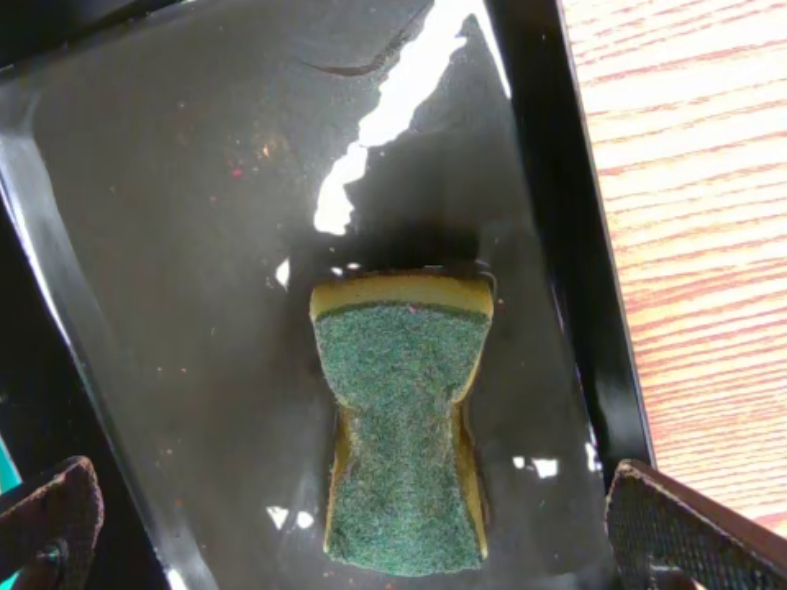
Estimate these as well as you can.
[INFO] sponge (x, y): (402, 430)
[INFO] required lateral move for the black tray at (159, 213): left
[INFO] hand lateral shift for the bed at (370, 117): bed not found
